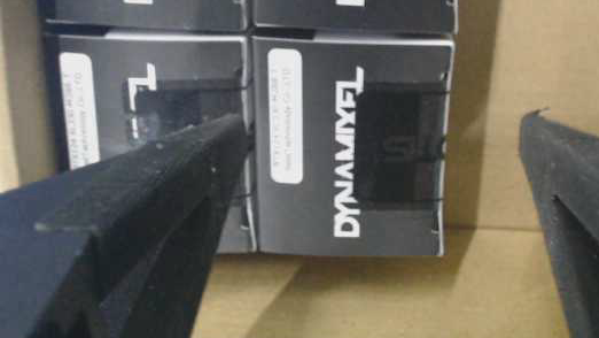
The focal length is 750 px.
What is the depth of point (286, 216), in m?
0.194
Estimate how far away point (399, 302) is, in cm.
21.7
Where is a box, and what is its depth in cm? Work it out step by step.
Location: (352, 107)
Opposite edges: (256, 144), (443, 144)
Size in the image = 443 - 256 = 187 px
Physical size: about 4.7 cm
Depth = focal length * physical size / size in the image = 750 * 4.7 / 187 = 18.9 cm
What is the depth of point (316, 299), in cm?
21.7
